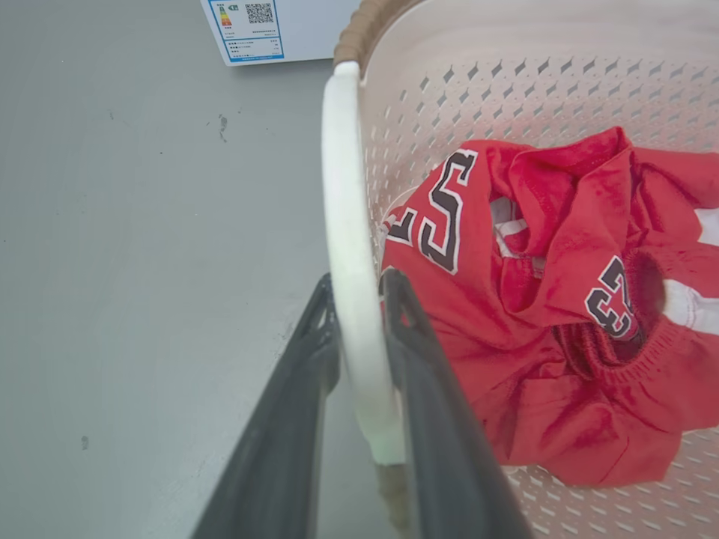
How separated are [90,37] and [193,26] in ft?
0.518

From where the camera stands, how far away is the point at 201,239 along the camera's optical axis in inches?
18.63

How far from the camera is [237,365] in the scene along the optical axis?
43.9cm

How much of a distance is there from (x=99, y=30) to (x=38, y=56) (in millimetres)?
98

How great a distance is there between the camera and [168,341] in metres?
0.447

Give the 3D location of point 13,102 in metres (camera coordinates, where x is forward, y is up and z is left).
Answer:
(0.516, 0.243, 0.502)

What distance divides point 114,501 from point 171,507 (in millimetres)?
66

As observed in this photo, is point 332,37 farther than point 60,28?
No

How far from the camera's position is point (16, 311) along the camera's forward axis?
457 millimetres

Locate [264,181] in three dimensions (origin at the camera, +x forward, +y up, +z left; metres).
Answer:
(0.489, 0.117, 0.126)

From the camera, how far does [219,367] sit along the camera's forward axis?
440mm

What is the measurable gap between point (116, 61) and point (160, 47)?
67mm

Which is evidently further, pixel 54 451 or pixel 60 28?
pixel 60 28

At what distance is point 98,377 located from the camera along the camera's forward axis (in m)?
0.440

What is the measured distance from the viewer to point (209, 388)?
434mm

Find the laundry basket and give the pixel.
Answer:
[570,45]

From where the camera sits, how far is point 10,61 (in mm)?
530
